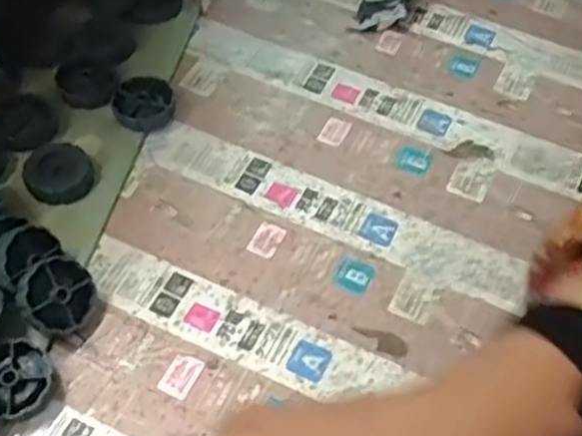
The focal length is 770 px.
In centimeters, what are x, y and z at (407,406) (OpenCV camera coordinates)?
(3.8, 6.1, 24.8)

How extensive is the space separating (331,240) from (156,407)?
0.137 metres

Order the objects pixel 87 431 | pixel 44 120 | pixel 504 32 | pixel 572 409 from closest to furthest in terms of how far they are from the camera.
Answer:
pixel 572 409
pixel 87 431
pixel 44 120
pixel 504 32

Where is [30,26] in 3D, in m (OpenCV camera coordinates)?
(-0.169, -0.125, 0.515)

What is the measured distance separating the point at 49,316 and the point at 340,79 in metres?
0.244

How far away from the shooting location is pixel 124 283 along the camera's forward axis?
16.96 inches

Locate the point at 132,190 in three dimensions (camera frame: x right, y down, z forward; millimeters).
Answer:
(-94, -16, 464)

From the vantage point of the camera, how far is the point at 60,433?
0.380 metres

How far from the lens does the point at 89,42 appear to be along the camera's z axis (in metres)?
0.520

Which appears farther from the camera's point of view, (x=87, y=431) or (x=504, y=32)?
(x=504, y=32)

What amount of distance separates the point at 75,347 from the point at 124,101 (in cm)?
16.4

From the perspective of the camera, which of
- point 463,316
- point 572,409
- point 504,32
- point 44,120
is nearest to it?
point 572,409

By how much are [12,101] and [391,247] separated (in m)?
0.251

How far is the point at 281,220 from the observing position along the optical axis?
0.457 m

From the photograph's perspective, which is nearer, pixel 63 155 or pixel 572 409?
pixel 572 409

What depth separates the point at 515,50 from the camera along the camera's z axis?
531mm

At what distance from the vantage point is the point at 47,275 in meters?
0.397

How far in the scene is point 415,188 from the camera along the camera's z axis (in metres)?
0.471

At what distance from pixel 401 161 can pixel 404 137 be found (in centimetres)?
2.0

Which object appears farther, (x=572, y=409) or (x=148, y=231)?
(x=148, y=231)

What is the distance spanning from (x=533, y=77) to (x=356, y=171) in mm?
145

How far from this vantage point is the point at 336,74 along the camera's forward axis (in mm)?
522

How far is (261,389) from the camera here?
0.393 metres
